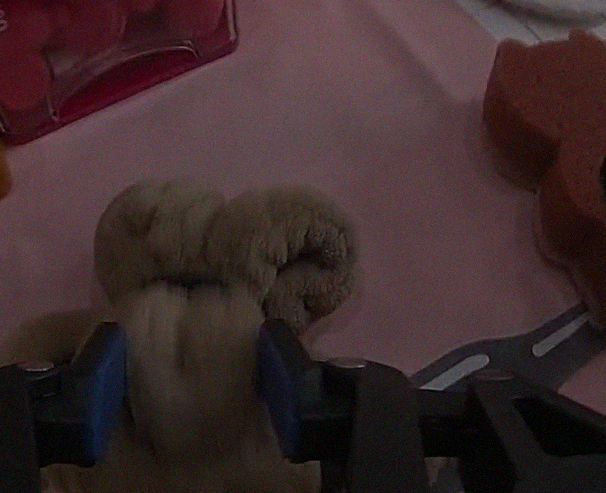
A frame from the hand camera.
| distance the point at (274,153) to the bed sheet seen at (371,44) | 76 mm |
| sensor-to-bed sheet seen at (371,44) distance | 294 mm |
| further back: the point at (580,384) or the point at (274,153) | the point at (274,153) |
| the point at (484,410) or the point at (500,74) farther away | the point at (500,74) |
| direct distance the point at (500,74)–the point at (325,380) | 173 mm |
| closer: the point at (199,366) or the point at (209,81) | the point at (199,366) |
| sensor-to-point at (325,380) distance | 111 mm |
